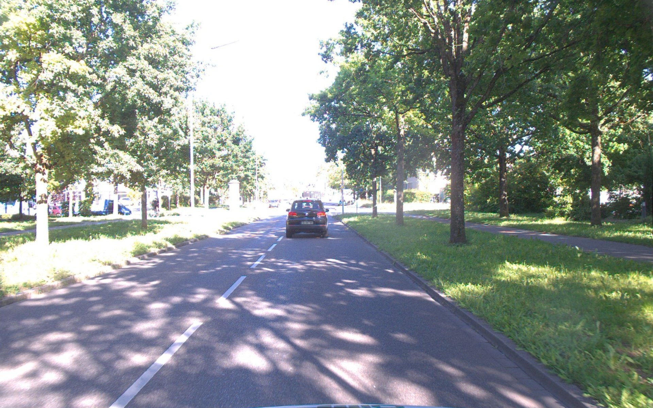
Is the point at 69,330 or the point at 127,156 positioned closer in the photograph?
the point at 69,330

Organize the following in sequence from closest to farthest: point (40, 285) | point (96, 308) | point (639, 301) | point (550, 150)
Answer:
point (639, 301) → point (96, 308) → point (40, 285) → point (550, 150)

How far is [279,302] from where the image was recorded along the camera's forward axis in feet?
27.5

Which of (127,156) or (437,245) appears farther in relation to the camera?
(127,156)

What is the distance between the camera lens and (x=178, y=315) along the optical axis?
7.42 metres

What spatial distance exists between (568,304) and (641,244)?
10.8 meters

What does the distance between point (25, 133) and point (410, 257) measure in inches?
455

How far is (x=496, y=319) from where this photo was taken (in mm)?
6665

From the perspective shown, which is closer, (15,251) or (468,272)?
(468,272)

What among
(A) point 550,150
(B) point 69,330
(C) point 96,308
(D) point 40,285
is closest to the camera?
(B) point 69,330

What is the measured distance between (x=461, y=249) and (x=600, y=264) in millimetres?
4328

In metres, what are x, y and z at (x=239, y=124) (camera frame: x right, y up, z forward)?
(-8.79, 6.93, 52.23)

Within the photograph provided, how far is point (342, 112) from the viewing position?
30.6 metres

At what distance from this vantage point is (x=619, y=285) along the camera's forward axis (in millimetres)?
8730

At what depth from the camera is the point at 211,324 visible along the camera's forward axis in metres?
6.79

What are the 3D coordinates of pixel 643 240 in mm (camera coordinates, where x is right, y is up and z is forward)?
(9455, -1164, 16640)

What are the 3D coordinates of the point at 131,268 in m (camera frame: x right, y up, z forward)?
(-4.86, -1.58, 13.33)

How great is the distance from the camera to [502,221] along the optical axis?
98.0ft

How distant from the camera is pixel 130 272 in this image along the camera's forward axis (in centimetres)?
1262

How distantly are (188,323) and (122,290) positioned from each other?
3593 millimetres

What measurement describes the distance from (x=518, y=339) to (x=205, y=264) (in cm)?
960

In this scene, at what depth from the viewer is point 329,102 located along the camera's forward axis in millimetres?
28014

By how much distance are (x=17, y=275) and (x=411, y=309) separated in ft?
26.3
